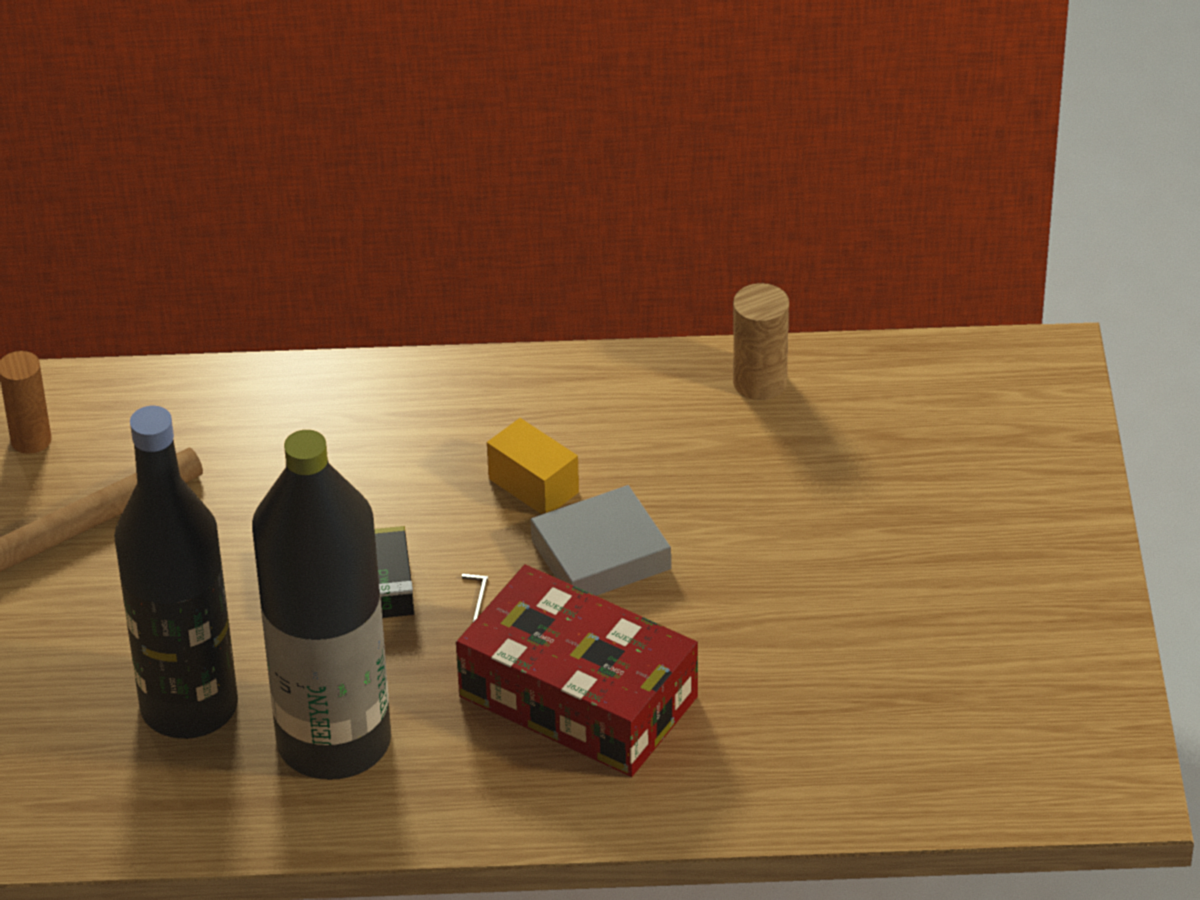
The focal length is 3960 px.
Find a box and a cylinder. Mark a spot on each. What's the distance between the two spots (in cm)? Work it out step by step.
Box: at (601, 542), depth ≈ 311.7 cm
Cylinder: at (760, 341), depth ≈ 322.1 cm
Difference across the image ≈ 20.7 cm
Depth difference = 322.1 − 311.7 = 10.4 cm
Straight-line distance = √(difference across the image² + depth difference²) = √(20.7² + 10.4²) = 23.2 cm
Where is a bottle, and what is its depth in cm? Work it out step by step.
Position in the image: (173, 592)
Edge pixels: (120, 578), (221, 565)
Span in the image = √((221 − 120)² + (578 − 565)²) = 102 px
True span ≈ 7.5 cm
Depth = focal length × true span / span in the image = 3960 × 7.5 / 102 = 291.2 cm
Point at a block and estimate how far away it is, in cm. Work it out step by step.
Position in the image: (533, 467)
Edge pixels: (491, 439), (574, 494)
Span in the image = √((574 − 491)² + (494 − 439)²) = 100 px
True span ≈ 8.0 cm
Depth = focal length × true span / span in the image = 3960 × 8.0 / 100 = 316.8 cm
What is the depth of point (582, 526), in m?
3.130
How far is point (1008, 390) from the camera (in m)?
3.270
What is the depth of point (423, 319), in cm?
376.7
